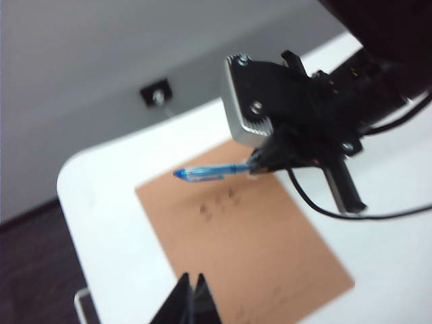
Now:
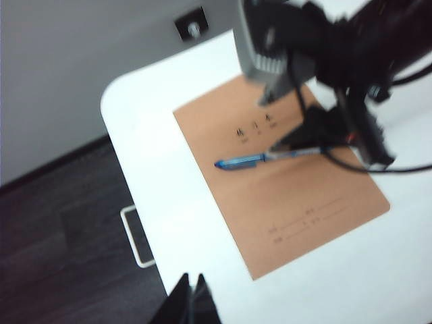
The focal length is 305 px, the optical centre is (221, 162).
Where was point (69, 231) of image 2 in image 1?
[18, 301]
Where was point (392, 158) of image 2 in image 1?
moved
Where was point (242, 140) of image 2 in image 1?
[206, 218]
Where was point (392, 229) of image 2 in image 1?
[357, 305]
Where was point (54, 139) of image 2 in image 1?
[5, 199]
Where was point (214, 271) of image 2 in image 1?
out of view
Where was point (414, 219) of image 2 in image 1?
[376, 293]
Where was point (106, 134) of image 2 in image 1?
hidden
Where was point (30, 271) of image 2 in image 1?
out of view
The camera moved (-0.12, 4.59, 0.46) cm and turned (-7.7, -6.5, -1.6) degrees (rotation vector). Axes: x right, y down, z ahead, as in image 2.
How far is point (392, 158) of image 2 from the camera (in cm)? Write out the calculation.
Match in image 1: it moved, so can't triangulate
Estimated depth ≈ 21.0 cm
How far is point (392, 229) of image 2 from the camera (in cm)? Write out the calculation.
Match in image 1: (357, 305)
Lens distortion: small
With the camera's turn undone = (357, 305) rotated by (7.7, 6.5, 1.6) degrees = (388, 268)
Disparity in y = 268 - 229 = 39 px
Pixels from centre = 268 - 162 = 106 px
Depth = (focal length * move down - pixels from centre * move ahead) / disparity = (305 * 4.59 - 106 * 0.46) / 39 = (1399.95 - 48.76) / 39 = 1351.19 / 39 = 34.6 cm
